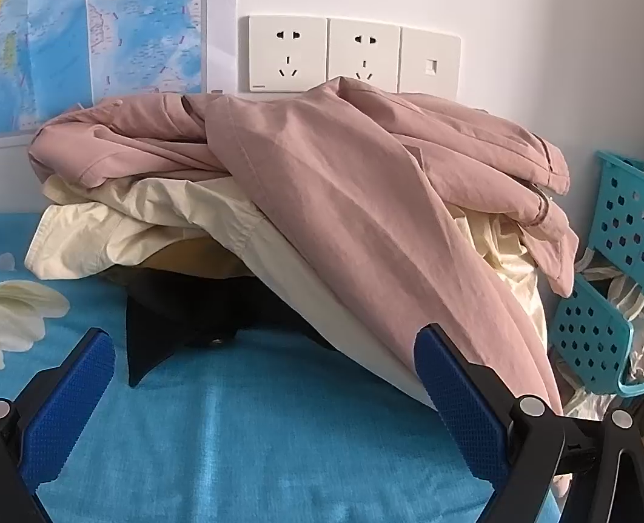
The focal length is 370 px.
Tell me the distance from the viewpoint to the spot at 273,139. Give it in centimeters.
That's 24.5 centimeters.
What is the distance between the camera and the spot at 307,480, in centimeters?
Around 23.6 centimeters.
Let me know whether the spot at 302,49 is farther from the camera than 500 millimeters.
no
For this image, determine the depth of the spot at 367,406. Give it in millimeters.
297 millimeters from the camera.
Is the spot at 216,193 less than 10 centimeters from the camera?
no
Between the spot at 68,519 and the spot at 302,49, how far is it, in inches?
Close to 19.1 inches.
